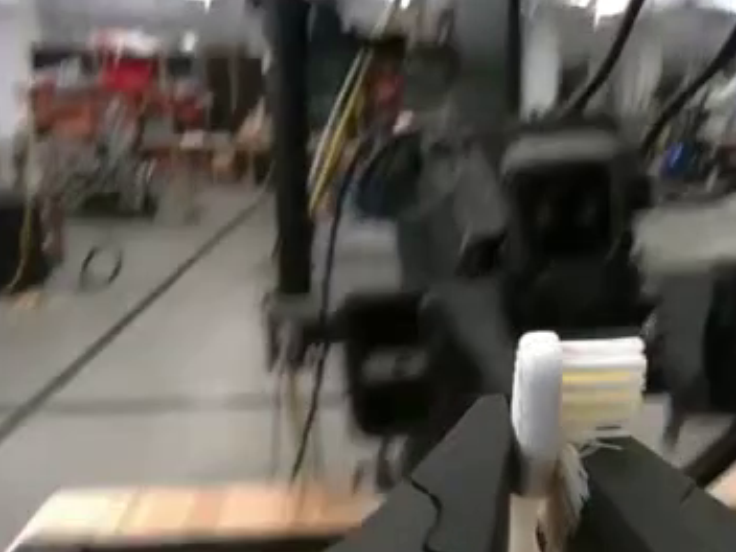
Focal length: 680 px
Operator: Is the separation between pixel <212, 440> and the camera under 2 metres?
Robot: no
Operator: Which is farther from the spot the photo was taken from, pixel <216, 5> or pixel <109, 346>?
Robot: pixel <216, 5>
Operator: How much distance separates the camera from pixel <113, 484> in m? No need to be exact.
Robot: about 2.3 metres
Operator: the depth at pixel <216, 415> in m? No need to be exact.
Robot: about 2.8 metres
